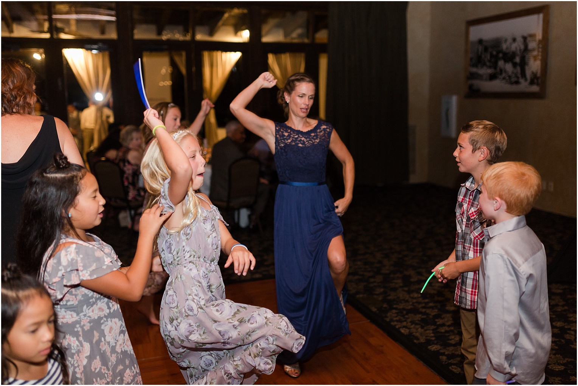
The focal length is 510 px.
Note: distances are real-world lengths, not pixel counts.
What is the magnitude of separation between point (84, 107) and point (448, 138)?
605 centimetres

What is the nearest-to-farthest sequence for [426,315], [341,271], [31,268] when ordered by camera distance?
1. [31,268]
2. [341,271]
3. [426,315]

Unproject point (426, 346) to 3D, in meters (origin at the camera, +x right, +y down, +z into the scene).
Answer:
(0.84, 0.95, 3.13)

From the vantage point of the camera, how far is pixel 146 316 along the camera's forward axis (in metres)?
3.64

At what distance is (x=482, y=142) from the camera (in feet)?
7.34

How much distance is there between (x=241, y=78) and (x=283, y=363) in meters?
6.30

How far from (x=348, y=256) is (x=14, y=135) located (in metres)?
3.54

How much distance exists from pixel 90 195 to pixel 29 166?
0.64 meters

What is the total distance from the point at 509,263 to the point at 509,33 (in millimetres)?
6749

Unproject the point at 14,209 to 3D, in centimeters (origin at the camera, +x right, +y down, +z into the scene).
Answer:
(-115, 7, 214)

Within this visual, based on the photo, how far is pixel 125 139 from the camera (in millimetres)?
5613

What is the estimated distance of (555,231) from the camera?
5848mm

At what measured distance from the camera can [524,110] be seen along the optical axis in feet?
24.0

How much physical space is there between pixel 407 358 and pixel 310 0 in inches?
275

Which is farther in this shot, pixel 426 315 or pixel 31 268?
pixel 426 315

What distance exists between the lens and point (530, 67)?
705 centimetres

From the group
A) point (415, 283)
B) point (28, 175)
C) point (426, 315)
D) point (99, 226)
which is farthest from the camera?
point (99, 226)

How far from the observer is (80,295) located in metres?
1.69

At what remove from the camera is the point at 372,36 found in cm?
885

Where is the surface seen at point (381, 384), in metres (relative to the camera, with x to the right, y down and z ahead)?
(0.50, 1.03, 2.73)

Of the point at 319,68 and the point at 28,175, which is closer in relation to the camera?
the point at 28,175

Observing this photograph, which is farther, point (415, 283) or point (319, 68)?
point (319, 68)

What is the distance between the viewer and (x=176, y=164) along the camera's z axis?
5.67ft
